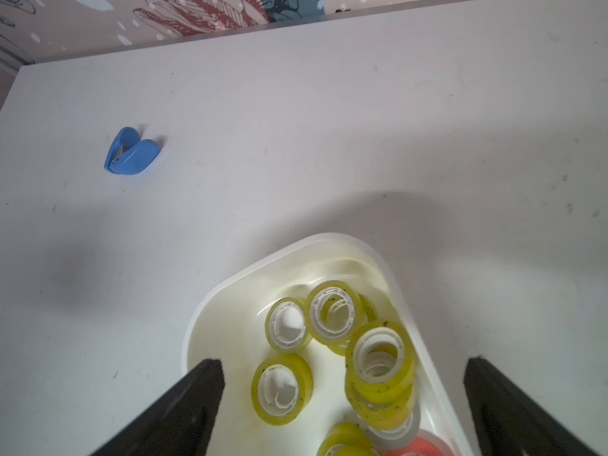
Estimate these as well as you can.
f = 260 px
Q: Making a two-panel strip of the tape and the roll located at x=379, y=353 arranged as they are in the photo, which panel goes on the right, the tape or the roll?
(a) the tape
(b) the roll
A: (b)
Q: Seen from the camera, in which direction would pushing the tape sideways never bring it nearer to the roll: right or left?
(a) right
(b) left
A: (b)
